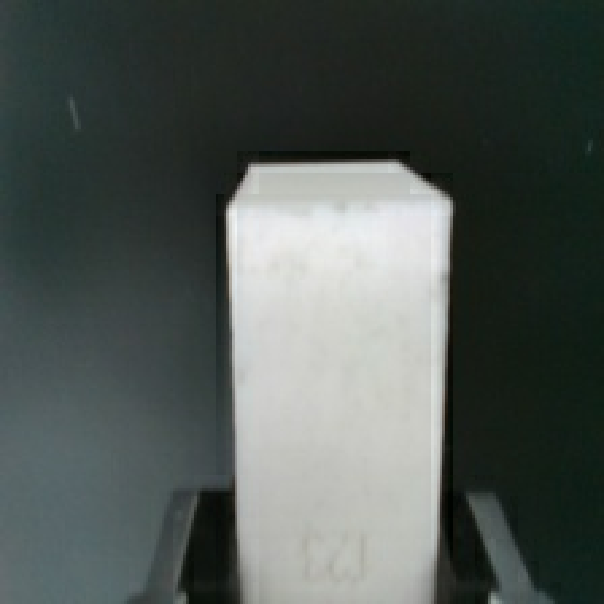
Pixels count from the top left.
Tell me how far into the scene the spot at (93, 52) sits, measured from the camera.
About 9.2 cm.
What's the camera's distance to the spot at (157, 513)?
About 11.2 cm.
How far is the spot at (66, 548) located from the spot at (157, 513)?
About 2.3 cm.
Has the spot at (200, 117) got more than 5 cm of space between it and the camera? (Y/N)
Y.
